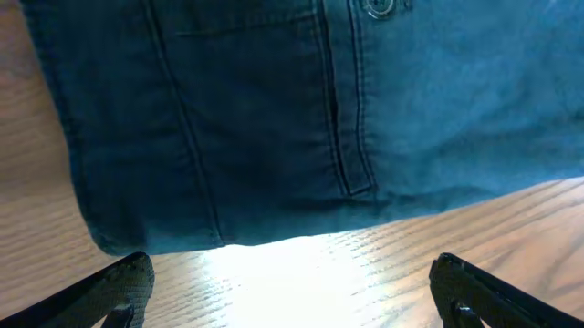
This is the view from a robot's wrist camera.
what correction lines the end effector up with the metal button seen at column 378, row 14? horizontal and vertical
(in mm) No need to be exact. right 37, up 75
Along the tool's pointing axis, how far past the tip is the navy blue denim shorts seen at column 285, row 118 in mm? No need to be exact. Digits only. 56
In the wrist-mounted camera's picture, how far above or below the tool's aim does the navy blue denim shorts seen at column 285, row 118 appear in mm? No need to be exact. up 33
